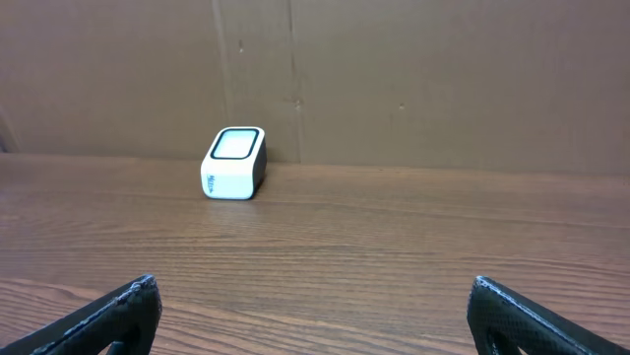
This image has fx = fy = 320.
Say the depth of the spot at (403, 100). about 57.2cm
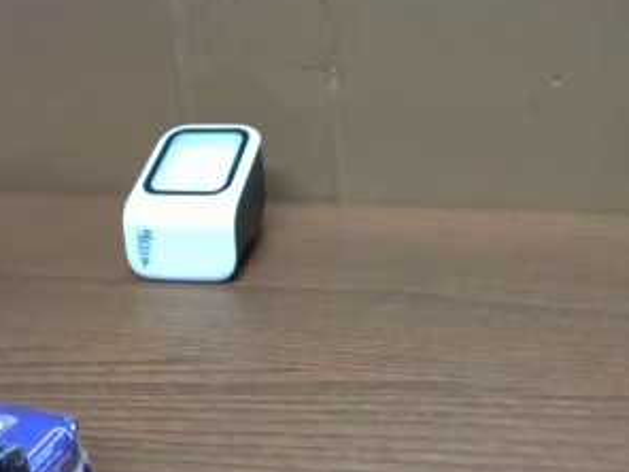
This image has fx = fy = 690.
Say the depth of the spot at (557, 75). about 56.1cm
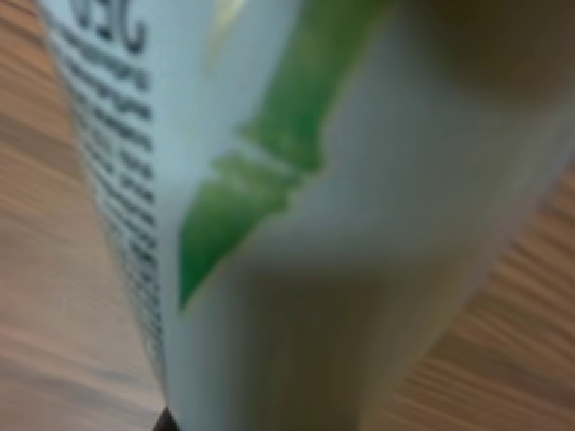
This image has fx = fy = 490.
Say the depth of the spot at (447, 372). about 20.2cm
